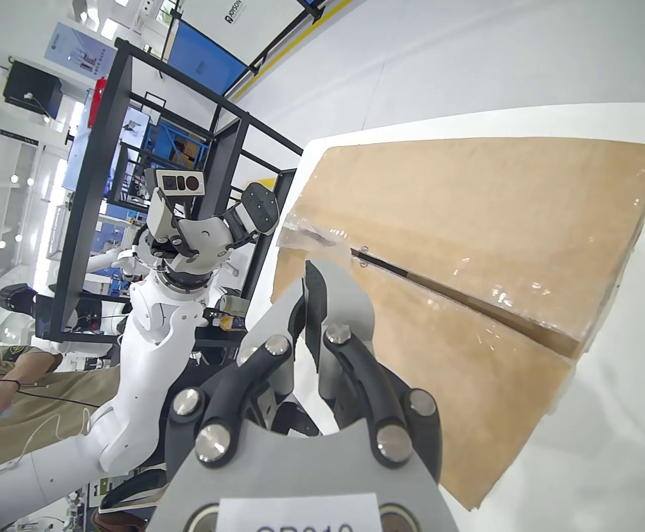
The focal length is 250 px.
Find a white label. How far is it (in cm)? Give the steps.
Pixel: (339, 512)
Endpoints: (218, 512), (379, 512)
Size in pixels = 379 − 218 = 161 px
Physical size ≈ 3.7 cm
Depth = focal length × physical size / size in pixels = 250 × 3.7 / 161 = 5.7 cm
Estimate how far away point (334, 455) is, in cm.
6.2
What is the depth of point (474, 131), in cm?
34.7
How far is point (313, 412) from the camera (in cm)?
46.0
